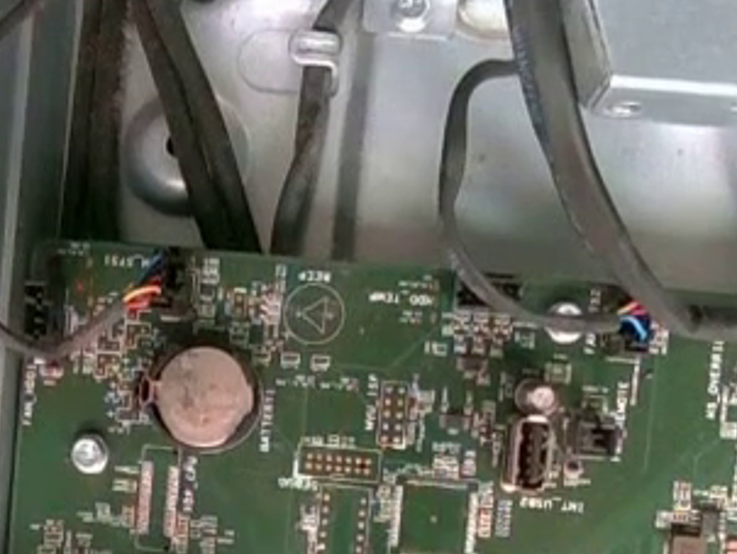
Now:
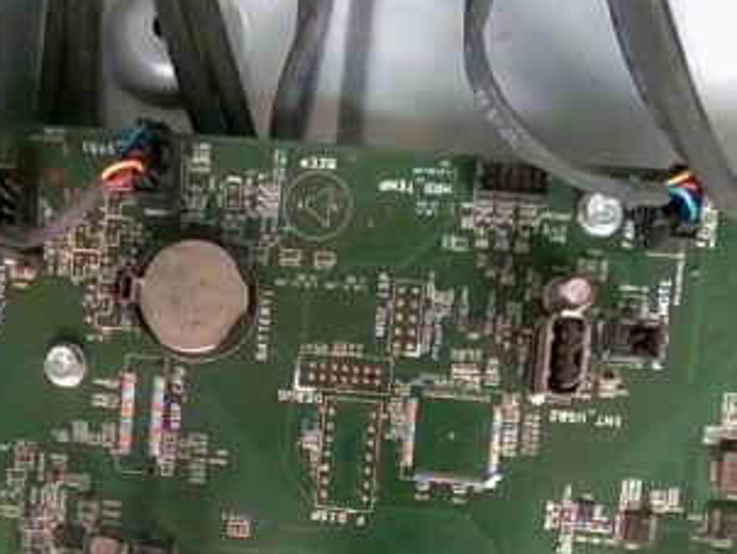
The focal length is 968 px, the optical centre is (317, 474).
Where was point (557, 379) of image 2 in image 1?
[525, 475]
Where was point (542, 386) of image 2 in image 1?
[513, 479]
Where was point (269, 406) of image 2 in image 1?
[271, 492]
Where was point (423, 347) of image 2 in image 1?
[408, 441]
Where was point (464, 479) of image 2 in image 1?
out of view
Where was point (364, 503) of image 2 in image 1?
out of view
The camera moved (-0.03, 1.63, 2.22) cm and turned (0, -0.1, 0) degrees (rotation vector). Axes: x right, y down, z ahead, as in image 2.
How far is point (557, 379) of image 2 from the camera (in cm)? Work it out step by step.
Same point in image 1: (525, 475)
Lens distortion: small
Without the rotation = (525, 475) rotated by (0, 0.1, 0) degrees = (527, 475)
Parallax in y = 475 − 379 = 96 px
Pixels from centre = 475 − 474 = 1 px
Depth = (focal length × move down − pixels from centre × move ahead) ÷ parallax = (968 × 1.63 − 1 × 2.22) ÷ 96 = (1577.84 − 2.22) ÷ 96 = 1575.62 ÷ 96 = 16.4 cm
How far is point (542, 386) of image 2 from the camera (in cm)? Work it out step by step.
Same point in image 1: (513, 479)
Lens distortion: small
Without the rotation = (513, 479) rotated by (0, 0.1, 0) degrees = (515, 479)
Parallax in y = 479 − 386 = 93 px
Pixels from centre = 479 − 474 = 5 px
Depth = (focal length × move down − pixels from centre × move ahead) ÷ parallax = (968 × 1.63 − 5 × 2.22) ÷ 93 = (1577.84 − 11.1) ÷ 93 = 1566.74 ÷ 93 = 16.8 cm
